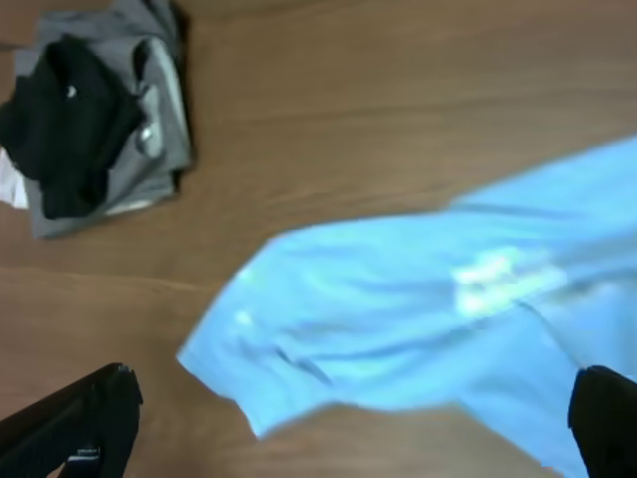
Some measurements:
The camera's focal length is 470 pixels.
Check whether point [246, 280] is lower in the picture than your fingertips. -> No.
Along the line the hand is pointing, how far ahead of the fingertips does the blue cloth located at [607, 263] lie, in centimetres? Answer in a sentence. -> Depth-wise, along the approach, the blue cloth located at [607, 263] lies in front of the fingers by 30cm.
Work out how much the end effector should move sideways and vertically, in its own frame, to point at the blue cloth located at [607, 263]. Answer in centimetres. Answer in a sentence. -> The sideways and vertical offset from the gripper's axis to the blue cloth located at [607, 263] is 23cm to the right and 14cm down.
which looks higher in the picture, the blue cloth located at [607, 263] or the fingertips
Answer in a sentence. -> In the picture, the blue cloth located at [607, 263] appears higher than the fingertips.
